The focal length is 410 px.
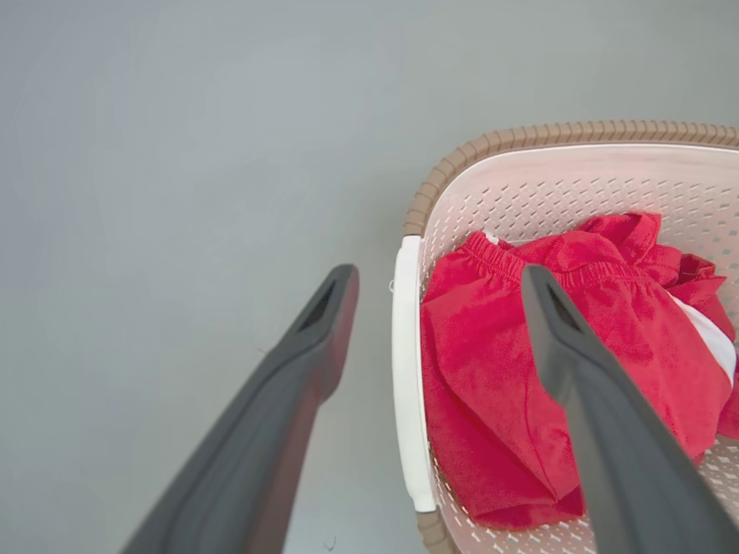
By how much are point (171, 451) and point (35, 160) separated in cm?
24.0

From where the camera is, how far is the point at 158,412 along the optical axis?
1.007ft

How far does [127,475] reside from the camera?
0.983 ft

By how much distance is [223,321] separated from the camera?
32.0 cm

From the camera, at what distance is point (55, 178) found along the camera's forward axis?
13.01 inches

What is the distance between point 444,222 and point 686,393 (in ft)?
0.567

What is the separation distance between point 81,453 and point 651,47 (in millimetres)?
617

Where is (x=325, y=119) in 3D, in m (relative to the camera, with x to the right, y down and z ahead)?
(-0.037, -0.135, 0.353)

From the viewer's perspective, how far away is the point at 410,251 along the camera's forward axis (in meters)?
0.169

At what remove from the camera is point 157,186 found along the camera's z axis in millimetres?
335

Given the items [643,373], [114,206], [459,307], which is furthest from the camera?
[114,206]

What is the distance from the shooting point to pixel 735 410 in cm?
25.0

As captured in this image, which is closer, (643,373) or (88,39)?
(643,373)

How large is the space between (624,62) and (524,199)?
271 mm

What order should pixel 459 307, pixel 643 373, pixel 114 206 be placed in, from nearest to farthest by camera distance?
1. pixel 643 373
2. pixel 459 307
3. pixel 114 206

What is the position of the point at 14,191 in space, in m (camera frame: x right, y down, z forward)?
(-0.261, -0.063, 0.327)

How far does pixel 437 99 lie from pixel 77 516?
41.1cm

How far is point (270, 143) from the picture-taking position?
34.6 cm

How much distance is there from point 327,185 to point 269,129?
6.8 cm

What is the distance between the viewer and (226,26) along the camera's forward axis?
365 millimetres

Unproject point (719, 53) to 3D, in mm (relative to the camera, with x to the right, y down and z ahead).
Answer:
(388, -250, 390)

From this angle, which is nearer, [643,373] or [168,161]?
[643,373]

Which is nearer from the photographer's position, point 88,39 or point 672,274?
point 672,274
